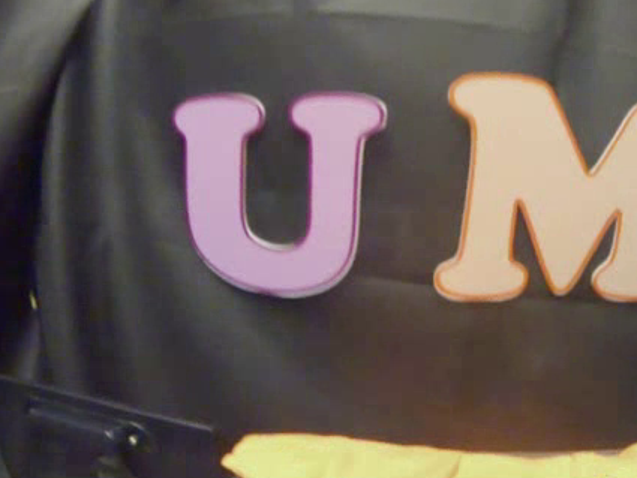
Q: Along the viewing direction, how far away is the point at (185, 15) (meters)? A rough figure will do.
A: 0.63
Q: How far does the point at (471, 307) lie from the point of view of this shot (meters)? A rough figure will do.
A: 0.58
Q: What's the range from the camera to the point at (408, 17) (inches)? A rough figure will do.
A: 22
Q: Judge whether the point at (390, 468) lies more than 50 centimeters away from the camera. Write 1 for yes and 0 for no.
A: 0
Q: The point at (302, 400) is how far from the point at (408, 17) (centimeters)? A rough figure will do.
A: 59
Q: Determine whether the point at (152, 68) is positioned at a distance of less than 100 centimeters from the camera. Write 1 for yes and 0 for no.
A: 1
